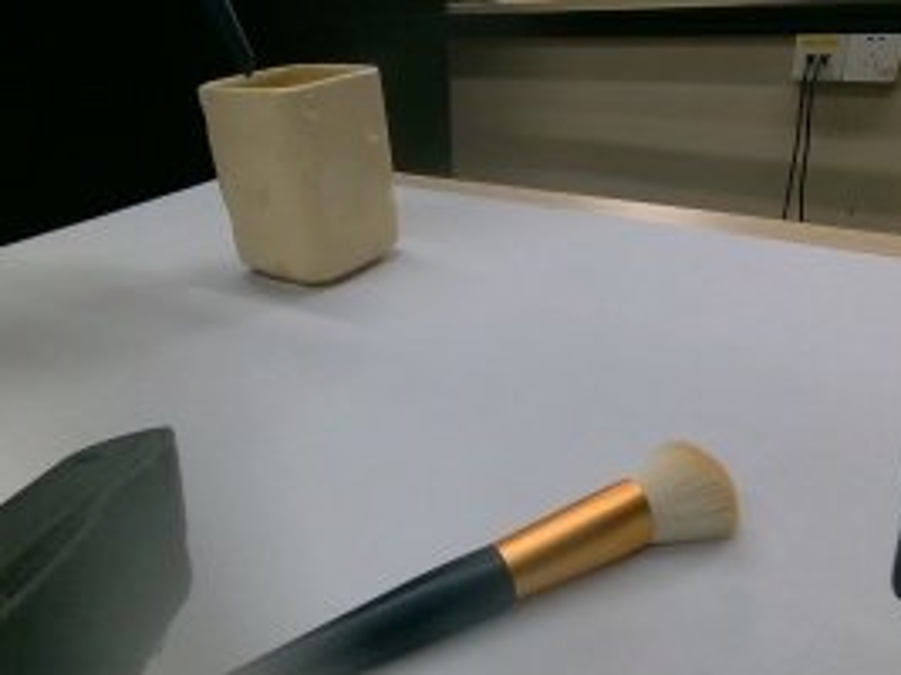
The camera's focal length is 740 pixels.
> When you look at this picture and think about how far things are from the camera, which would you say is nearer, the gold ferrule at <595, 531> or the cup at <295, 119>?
the gold ferrule
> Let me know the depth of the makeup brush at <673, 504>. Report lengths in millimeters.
212 mm
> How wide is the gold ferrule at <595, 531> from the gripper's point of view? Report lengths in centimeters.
1.9 cm
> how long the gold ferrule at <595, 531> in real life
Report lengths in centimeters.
4.5 cm
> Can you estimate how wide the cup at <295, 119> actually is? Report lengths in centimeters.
9.5 cm
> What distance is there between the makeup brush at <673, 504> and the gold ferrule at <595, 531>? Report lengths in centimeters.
2.5 cm
